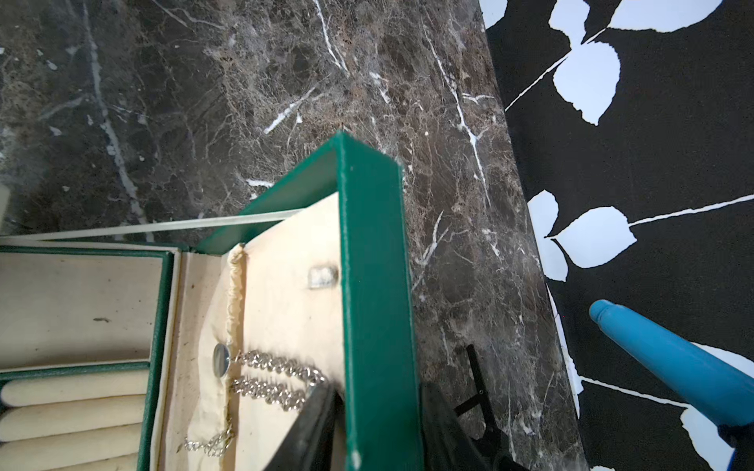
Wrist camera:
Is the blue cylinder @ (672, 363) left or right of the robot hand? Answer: Right
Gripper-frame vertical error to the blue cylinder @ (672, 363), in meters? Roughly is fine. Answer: Down by 0.06 m
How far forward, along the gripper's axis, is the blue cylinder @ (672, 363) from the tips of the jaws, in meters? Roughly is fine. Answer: 0.07 m
